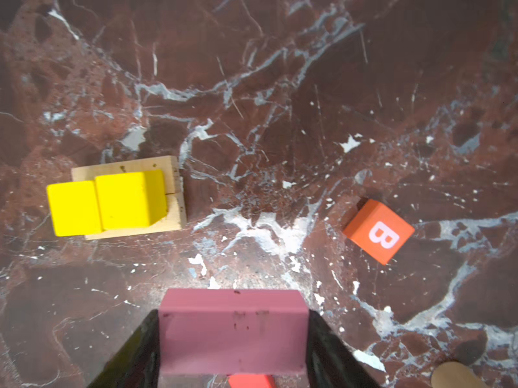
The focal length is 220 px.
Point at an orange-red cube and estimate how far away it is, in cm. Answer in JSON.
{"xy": [377, 229], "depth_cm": 14.5}
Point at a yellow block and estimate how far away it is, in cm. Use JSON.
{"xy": [131, 193], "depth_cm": 12.5}
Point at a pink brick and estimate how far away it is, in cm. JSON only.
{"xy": [229, 332], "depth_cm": 8.9}
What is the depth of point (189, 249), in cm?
17.4
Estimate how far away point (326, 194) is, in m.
0.160
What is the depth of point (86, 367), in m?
0.197
